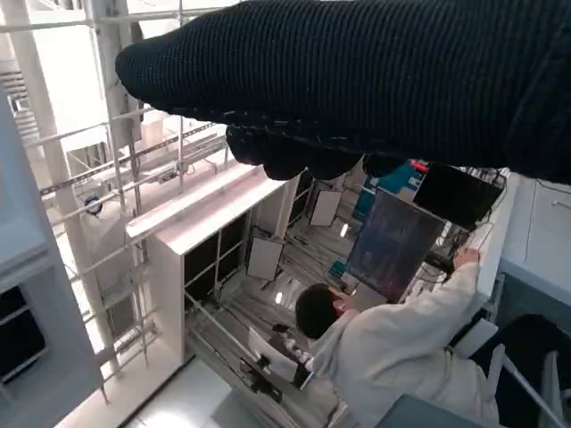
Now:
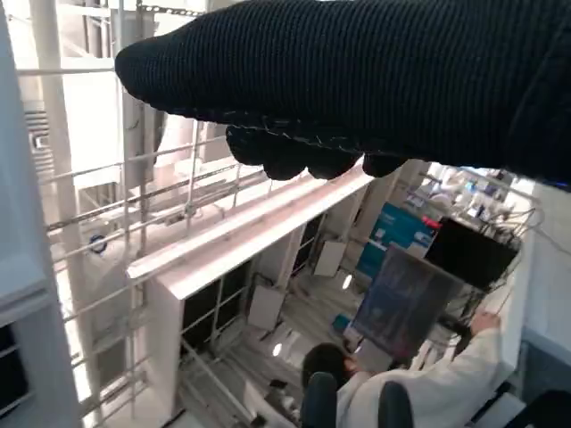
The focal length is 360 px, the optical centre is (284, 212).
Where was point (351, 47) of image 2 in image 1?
on the gripper
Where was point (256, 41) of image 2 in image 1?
on the gripper
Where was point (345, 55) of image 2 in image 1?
on the gripper
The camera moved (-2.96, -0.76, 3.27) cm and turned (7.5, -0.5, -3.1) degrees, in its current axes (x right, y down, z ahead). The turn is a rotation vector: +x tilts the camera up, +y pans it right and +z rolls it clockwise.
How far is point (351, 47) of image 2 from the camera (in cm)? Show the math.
Match in image 1: it moves with the camera, so can't triangulate
Estimated depth ~ 5.9 cm
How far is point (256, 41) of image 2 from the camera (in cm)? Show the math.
Match in image 1: it moves with the camera, so can't triangulate
Estimated depth ~ 6.6 cm
